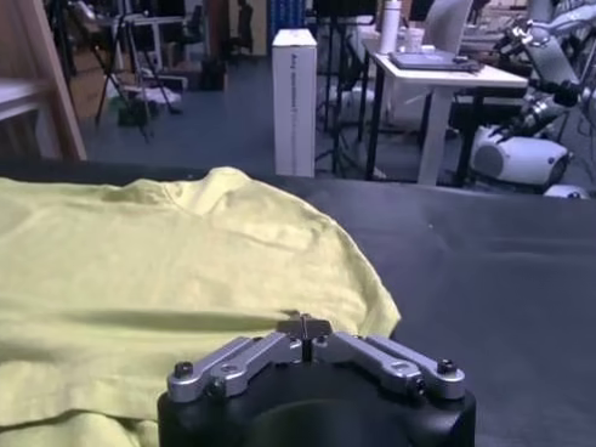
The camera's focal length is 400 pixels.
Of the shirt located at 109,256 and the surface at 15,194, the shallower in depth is the shirt located at 109,256.
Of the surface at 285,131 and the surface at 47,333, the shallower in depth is the surface at 47,333.
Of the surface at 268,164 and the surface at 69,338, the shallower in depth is the surface at 69,338.
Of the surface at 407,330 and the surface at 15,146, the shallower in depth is the surface at 407,330.
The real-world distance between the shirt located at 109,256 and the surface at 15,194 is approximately 20 cm.
